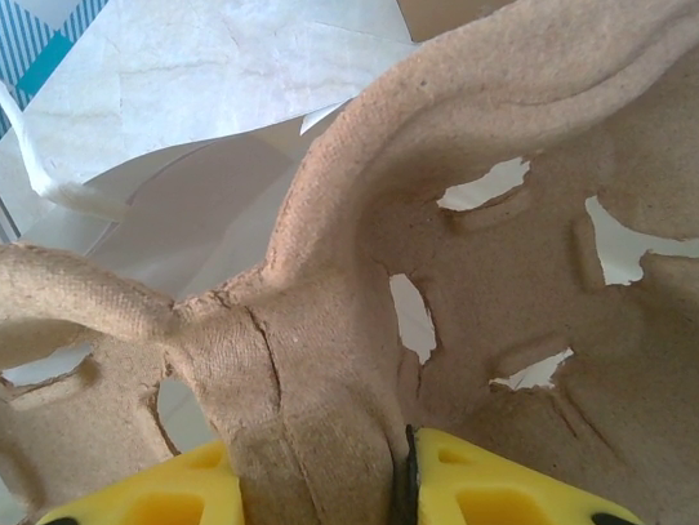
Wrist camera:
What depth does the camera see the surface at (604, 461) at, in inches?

4in

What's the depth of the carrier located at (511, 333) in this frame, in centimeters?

11cm

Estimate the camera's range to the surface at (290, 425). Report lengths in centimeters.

7cm

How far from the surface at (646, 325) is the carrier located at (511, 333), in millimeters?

29mm

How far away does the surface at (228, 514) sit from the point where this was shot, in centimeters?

6cm

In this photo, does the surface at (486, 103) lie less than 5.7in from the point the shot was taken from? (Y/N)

Y

